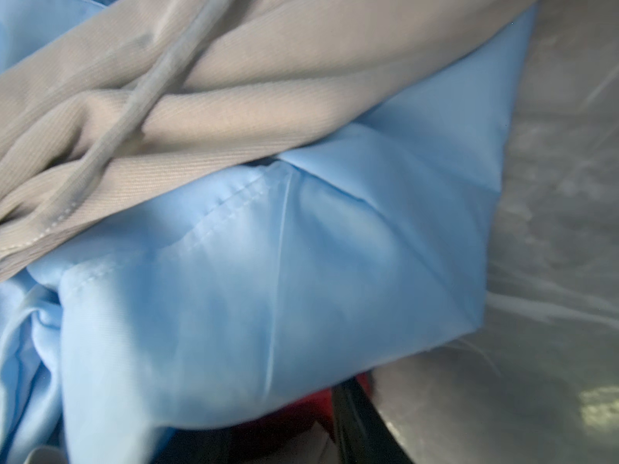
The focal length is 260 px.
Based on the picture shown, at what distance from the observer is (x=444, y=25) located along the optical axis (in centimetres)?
8.2

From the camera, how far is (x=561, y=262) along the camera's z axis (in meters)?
0.089

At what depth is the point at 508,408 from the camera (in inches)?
3.67

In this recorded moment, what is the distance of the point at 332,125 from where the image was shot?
8.0 cm

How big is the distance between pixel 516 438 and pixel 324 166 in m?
0.101

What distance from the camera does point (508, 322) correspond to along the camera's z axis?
0.094 metres

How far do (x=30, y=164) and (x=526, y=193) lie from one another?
0.166 meters

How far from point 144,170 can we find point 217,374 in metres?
0.059

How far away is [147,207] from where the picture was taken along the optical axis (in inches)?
3.14

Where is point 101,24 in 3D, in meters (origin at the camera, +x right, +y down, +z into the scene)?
(-0.078, -0.073, 0.087)

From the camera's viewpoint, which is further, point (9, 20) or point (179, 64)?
point (9, 20)

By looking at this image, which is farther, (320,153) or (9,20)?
(9,20)

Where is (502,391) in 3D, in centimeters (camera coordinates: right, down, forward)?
(6.2, 4.9, 9.4)

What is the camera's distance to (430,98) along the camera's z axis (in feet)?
0.291

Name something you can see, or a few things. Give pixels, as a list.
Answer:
- cloth [315, 405]

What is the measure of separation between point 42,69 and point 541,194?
179mm

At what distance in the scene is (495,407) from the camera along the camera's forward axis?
0.311 feet

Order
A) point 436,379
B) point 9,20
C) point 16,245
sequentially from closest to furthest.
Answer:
point 16,245, point 436,379, point 9,20
